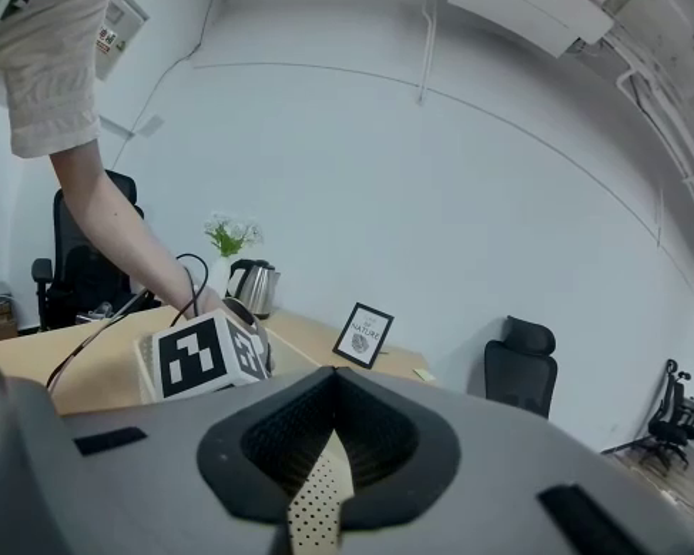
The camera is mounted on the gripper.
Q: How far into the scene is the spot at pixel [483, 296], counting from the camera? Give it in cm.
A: approx. 101.2 centimetres
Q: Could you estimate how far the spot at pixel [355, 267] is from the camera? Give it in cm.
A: approx. 103.1 centimetres
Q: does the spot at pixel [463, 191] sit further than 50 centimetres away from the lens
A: yes
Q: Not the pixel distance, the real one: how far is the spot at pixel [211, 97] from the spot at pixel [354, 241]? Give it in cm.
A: approx. 133.7 centimetres
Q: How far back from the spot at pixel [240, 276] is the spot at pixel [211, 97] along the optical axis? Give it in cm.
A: approx. 16.6 centimetres
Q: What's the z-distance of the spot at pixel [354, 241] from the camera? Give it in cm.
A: approx. 101.9 centimetres
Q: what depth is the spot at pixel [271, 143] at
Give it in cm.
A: approx. 98.9 centimetres
